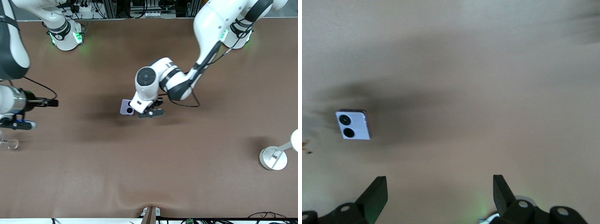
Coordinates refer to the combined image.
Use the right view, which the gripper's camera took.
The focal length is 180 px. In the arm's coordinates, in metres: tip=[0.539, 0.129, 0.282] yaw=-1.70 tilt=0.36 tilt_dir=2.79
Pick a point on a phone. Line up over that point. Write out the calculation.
Phone: pixel (353, 125)
Where the gripper would land: (455, 82)
Gap right in the picture ≈ -0.270 m
Gap up in the picture ≈ -0.113 m
Picture right, in the arm's axes = (cos(yaw), sin(yaw)) = (cos(-1.70), sin(-1.70)) = (-0.129, -0.992)
Picture up, in the arm's axes = (-sin(yaw), cos(yaw)) = (0.992, -0.129)
Move = gap right × picture right + gap up × picture up = -0.270 × (-0.129, -0.992) + (-0.113) × (0.992, -0.129) = (-0.077, 0.282) m
Target = tip + move = (0.539, 0.129) + (-0.077, 0.282) = (0.462, 0.411) m
Distance to move = √((-0.077)² + 0.282²) = 0.292 m
Lined up before moving (within 0.02 m)? 0.292 ≥ 0.02, so no
